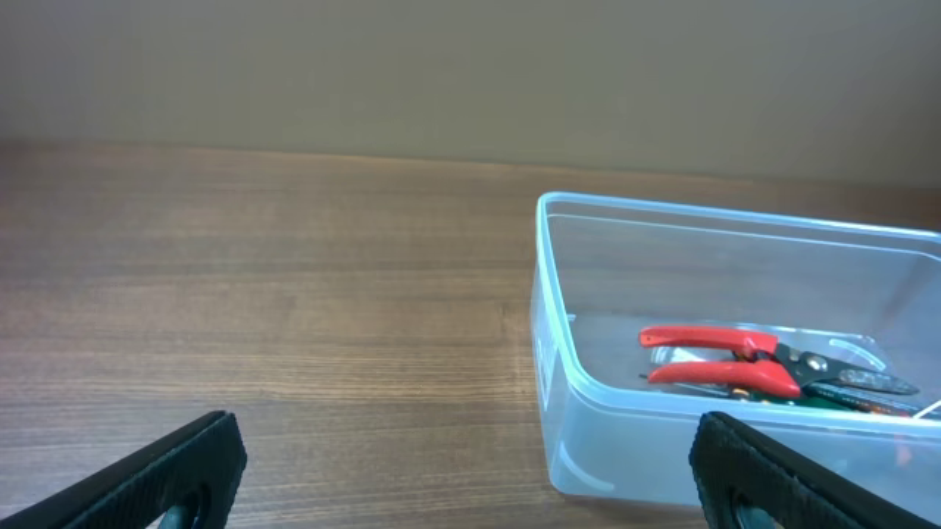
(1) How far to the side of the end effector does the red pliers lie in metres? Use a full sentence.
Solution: Centering the tool tip on the red pliers calls for a sideways translation of 0.21 m to the right.
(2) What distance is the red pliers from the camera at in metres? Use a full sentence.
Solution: In camera coordinates, the red pliers has a depth of 0.31 m.
